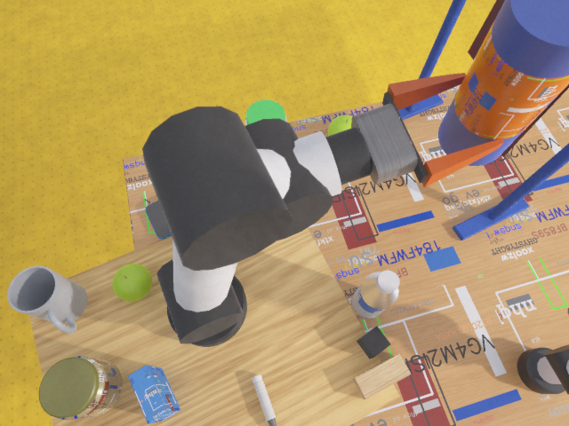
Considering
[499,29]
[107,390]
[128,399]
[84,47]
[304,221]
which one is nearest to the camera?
[499,29]

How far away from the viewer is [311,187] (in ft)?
1.368

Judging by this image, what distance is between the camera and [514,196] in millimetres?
673

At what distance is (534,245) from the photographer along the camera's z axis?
0.745 m

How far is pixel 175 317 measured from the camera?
56.1cm

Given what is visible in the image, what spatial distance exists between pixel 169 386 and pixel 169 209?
42.5cm

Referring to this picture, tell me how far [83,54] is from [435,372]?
2166mm

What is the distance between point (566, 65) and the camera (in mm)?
324

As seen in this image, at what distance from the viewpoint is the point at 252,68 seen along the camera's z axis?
2001 mm

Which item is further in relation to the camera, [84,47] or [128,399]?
[84,47]

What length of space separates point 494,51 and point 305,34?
1931 mm

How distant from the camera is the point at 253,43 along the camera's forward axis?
6.802 feet

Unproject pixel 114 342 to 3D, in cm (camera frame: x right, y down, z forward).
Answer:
(-28.4, 21.6, 66.1)

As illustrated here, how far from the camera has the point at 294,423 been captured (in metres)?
0.614

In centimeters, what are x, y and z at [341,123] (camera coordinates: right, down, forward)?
(11.4, -17.7, 78.3)

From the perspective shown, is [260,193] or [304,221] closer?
[260,193]

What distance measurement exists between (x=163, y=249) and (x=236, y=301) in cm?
21.6

